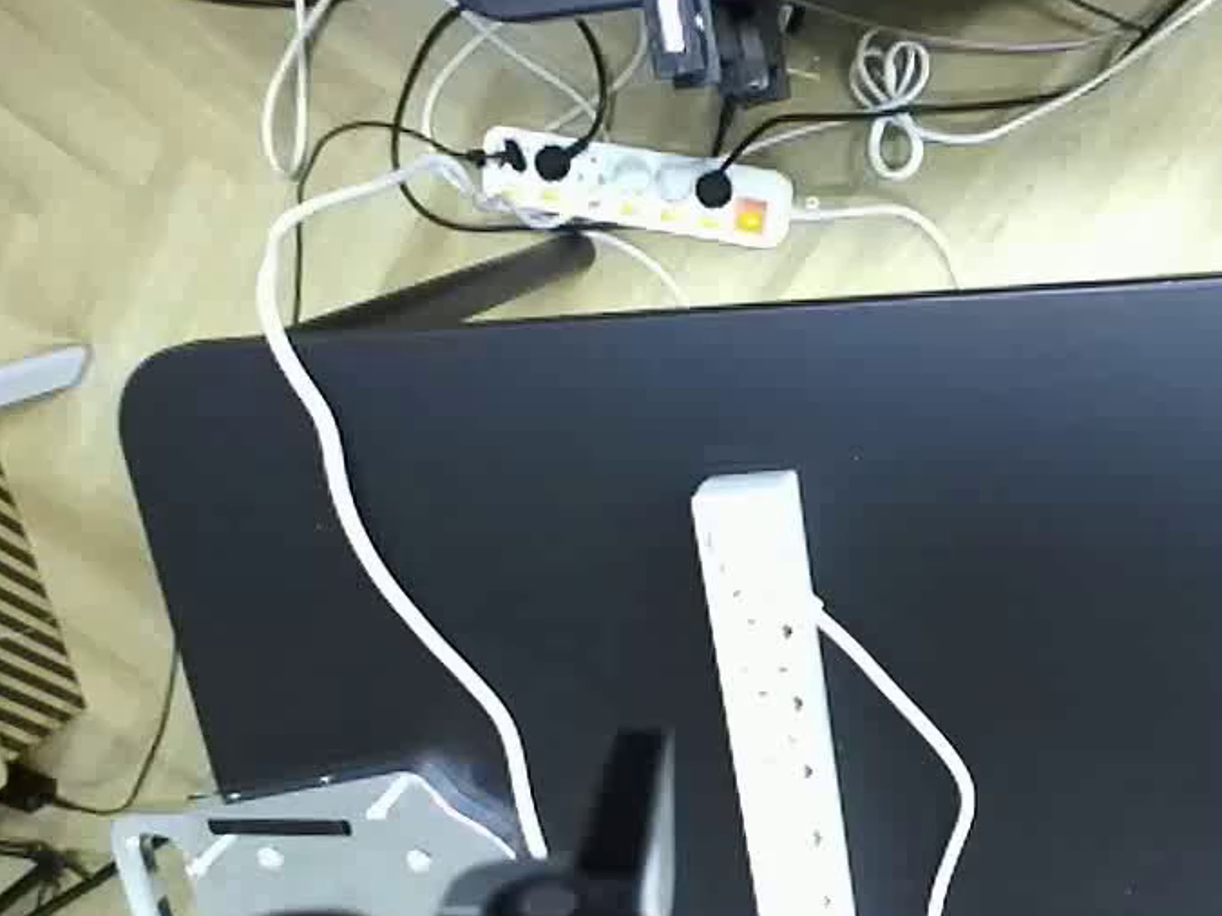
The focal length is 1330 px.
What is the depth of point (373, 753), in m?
0.808
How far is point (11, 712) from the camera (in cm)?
166.6
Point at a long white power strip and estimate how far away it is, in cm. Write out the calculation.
Pixel: (748, 504)
Edges: (731, 754), (832, 738)
Span in pixels = √((832 − 731)² + (754 − 738)²) = 102 px
Real span ≈ 5.6 cm
Distance from the camera = focal length × real span ÷ span in pixels = 1330 × 5.6 ÷ 102 = 73.0 cm
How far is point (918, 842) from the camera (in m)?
0.771
